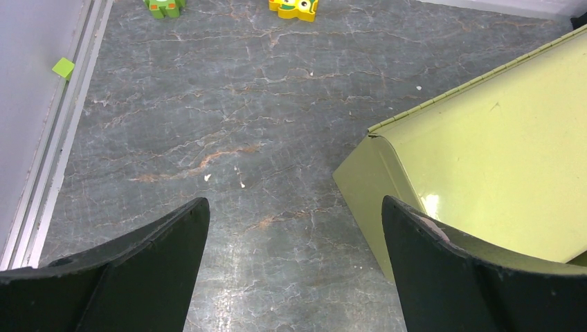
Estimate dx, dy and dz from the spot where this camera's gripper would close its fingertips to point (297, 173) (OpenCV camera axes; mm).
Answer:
(2, -9, 250)

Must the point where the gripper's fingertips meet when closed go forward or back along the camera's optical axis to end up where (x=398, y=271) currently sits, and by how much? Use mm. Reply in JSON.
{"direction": "back", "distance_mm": 24}

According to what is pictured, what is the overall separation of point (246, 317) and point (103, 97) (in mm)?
348

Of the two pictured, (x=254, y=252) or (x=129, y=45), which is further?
(x=129, y=45)

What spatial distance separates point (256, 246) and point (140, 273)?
0.304m

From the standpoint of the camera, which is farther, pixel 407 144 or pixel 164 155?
pixel 164 155

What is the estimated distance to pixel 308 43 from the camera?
44.1cm

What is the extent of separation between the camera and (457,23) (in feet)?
1.518

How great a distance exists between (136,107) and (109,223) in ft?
0.516

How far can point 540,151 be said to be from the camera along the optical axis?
21.4 cm

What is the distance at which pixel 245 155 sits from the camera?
40.1 centimetres

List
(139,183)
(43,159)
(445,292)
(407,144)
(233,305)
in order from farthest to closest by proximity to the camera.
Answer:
1. (43,159)
2. (139,183)
3. (233,305)
4. (407,144)
5. (445,292)

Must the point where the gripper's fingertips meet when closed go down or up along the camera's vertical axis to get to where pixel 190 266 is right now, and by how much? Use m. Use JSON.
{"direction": "down", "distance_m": 0.022}

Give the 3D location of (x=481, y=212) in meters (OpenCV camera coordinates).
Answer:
(0.126, 0.032, 0.205)

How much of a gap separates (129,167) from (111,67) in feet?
0.490

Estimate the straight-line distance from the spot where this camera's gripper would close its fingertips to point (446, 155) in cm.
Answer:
12.1

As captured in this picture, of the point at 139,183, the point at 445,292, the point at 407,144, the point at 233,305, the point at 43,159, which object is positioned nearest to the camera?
the point at 445,292

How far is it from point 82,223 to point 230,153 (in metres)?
0.203

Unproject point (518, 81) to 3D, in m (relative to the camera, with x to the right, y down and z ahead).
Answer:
(0.165, -0.064, 0.221)

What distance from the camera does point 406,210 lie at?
0.394ft

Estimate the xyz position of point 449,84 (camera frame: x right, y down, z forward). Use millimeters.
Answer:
(224, -123, 439)

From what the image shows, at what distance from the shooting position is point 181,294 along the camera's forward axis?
0.112 metres

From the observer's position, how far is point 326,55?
43.8cm

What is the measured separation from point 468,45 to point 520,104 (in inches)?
11.60

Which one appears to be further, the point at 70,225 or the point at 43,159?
the point at 43,159

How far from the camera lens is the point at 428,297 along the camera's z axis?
9.7 cm

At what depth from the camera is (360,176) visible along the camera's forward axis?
0.969ft
